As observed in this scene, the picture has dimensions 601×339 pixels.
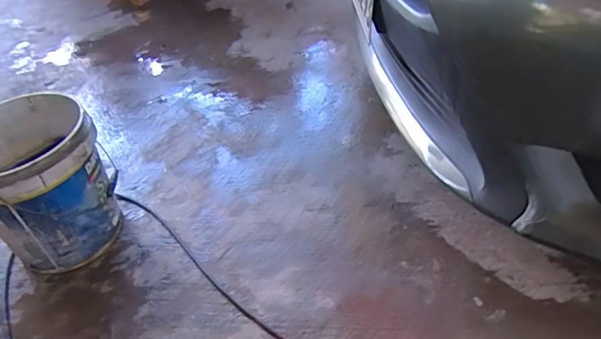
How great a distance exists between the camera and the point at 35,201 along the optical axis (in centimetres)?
93.6

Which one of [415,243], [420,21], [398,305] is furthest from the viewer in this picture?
[415,243]

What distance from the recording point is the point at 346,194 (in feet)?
3.948

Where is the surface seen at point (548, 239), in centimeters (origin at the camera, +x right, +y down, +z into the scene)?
(39.9, 11.2, 77.6)

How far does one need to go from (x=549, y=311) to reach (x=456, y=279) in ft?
0.562

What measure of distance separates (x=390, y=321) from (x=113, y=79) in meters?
1.442

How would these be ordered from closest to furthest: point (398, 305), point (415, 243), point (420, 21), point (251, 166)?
point (420, 21), point (398, 305), point (415, 243), point (251, 166)

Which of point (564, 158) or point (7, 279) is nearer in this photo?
point (564, 158)

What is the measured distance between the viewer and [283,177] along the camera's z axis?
4.150 feet

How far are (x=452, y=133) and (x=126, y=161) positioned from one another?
95.9cm

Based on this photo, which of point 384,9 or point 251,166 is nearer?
point 384,9

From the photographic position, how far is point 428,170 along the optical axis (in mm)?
1272

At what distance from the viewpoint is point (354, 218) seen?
3.729 ft

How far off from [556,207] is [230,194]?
772mm

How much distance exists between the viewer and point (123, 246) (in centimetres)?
113.3

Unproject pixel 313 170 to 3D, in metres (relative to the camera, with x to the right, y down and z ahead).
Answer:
(0.036, 0.002, 1.279)

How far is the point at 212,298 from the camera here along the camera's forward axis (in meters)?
1.002

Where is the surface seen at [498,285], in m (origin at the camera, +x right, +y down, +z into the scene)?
(0.401, 0.234, 0.972)

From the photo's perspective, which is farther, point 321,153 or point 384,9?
point 321,153

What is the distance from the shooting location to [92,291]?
3.425 ft

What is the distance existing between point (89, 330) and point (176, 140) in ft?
2.150

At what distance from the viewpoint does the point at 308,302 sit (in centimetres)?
98.0

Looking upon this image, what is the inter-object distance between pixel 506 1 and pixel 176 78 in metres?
1.171
